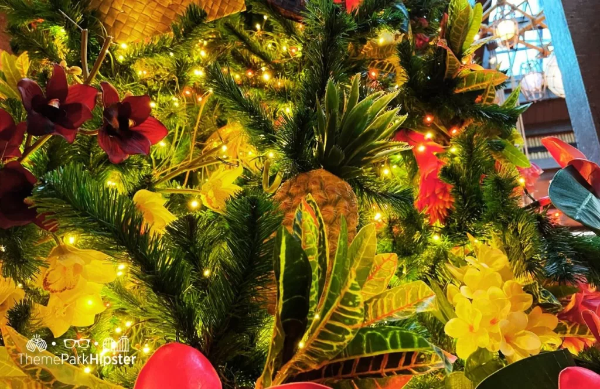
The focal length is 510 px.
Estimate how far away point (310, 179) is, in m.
0.767
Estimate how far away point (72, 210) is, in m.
0.507
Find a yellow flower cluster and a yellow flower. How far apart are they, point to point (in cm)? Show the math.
Yellow flower cluster: pixel (495, 309), depth: about 66.5 cm
Yellow flower: pixel (74, 287), depth: about 62.6 cm
Offset in the image plane: about 53.9 cm
Depth offset = 66.5 - 62.6 = 3.9 cm
Straight-line distance = sqrt(offset in the image plane^2 + depth offset^2) = sqrt(53.9^2 + 3.9^2) = 54.0 cm
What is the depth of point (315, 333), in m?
0.510
